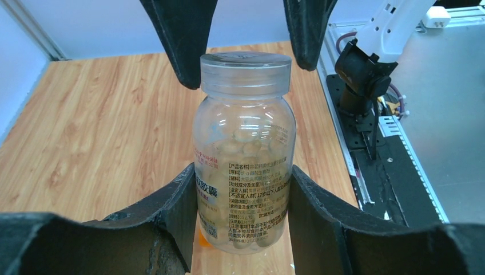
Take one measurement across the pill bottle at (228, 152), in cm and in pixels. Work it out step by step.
Physical size ≈ 4.5 cm
Edge pixels: (194, 152), (293, 152)
Size in pixels = 293 - 194 = 99 px
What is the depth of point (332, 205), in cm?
8.7
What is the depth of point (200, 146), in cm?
10.7
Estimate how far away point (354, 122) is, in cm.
49.5
